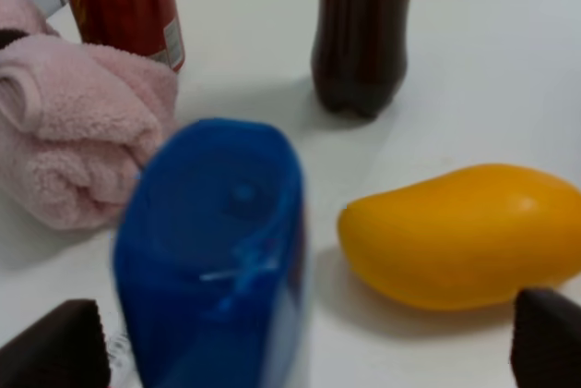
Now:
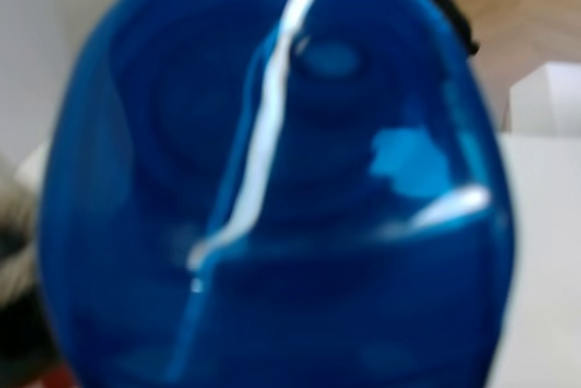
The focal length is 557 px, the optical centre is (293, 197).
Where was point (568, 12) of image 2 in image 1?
out of view
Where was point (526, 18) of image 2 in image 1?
out of view
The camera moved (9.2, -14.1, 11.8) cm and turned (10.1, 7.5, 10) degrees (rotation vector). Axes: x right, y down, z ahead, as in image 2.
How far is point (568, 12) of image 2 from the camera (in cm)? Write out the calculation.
Match in image 1: out of view, so can't triangulate
Depth ≈ 246.0 cm
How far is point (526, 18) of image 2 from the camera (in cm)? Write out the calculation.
Match in image 1: out of view, so can't triangulate
Depth ≈ 245.6 cm
